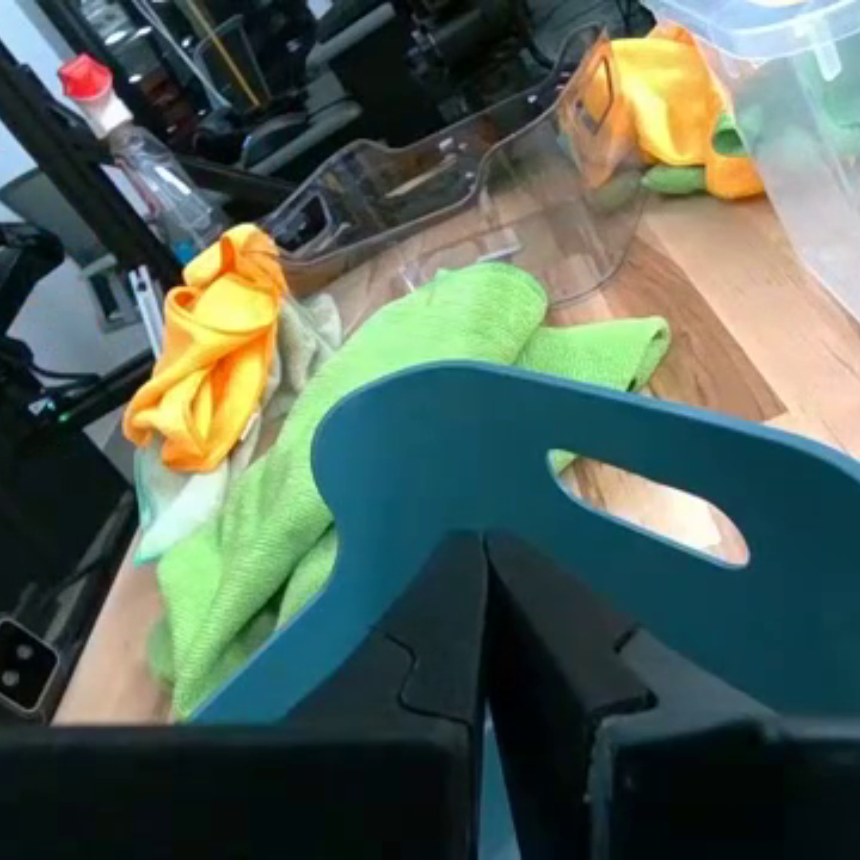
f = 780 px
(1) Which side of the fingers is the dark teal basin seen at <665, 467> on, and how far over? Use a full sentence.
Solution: The arm's lateral step to align the jaws with the dark teal basin seen at <665, 467> is 4.0 centimetres right.
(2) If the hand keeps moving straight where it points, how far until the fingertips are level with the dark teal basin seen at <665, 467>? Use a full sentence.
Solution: The axial distance from the jaws to the dark teal basin seen at <665, 467> is 4.8 centimetres.
